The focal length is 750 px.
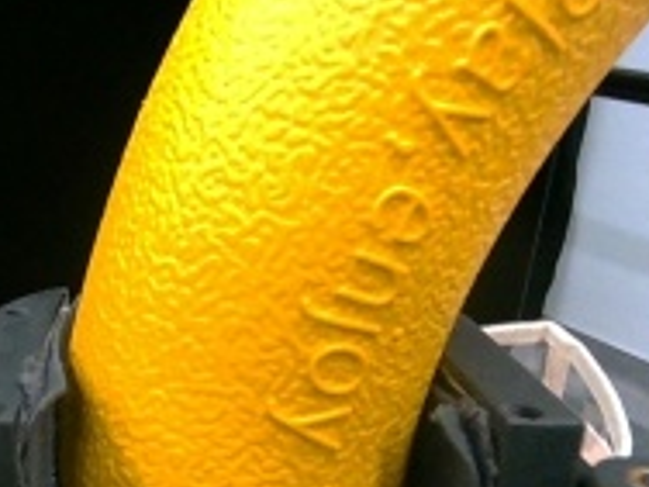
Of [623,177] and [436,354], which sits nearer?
[436,354]

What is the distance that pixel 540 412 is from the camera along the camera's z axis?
8.0 centimetres

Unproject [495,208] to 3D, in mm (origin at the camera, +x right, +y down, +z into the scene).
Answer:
(16, -3, 79)

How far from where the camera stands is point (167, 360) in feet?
0.245

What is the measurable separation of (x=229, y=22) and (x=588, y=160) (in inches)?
74.17

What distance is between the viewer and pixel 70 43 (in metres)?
1.128

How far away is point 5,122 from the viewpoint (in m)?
1.106

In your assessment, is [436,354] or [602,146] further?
[602,146]

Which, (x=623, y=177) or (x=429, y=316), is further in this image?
(x=623, y=177)

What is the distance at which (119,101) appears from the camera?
1.216 m

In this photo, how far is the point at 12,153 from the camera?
3.706 feet

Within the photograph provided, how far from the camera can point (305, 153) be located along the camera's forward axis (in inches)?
2.81

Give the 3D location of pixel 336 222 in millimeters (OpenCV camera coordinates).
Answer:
(1, -2, 73)

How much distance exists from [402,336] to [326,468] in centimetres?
1.6

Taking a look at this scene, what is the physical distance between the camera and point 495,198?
0.078m

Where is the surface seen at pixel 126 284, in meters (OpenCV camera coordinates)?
(-0.021, 0.004, 0.077)

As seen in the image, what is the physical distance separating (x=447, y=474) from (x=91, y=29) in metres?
1.178

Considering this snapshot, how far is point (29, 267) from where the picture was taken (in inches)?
47.98

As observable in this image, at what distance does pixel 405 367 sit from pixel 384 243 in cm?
1.4

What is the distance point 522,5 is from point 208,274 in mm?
37
